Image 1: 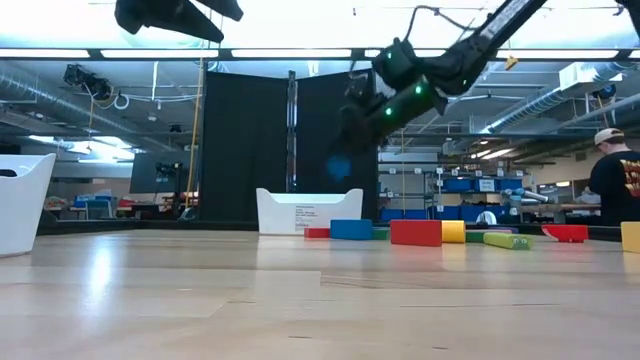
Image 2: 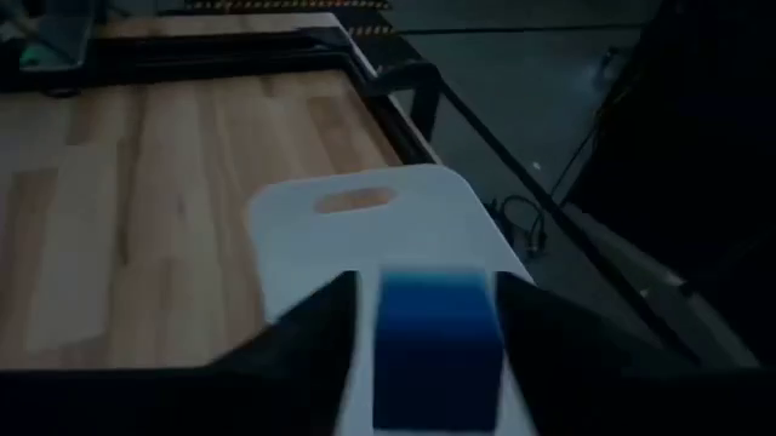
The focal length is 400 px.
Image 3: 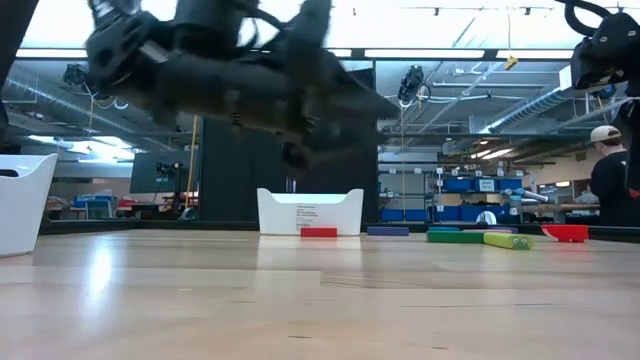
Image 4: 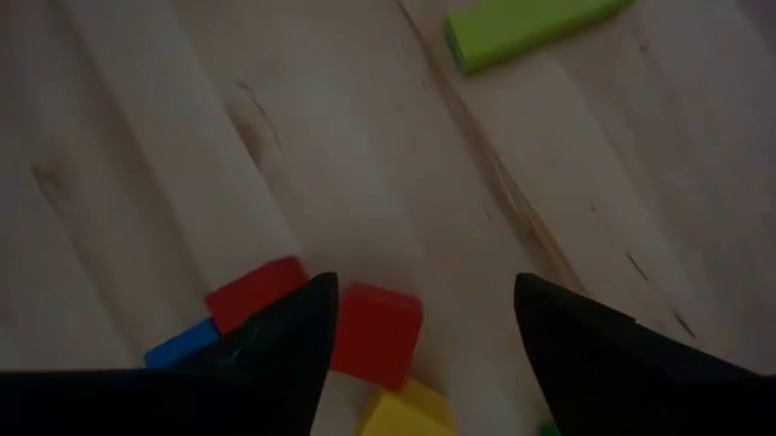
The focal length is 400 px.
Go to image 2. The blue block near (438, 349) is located 2.6 centimeters from the end effector's fingertips.
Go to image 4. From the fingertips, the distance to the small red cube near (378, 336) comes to 4.2 centimeters.
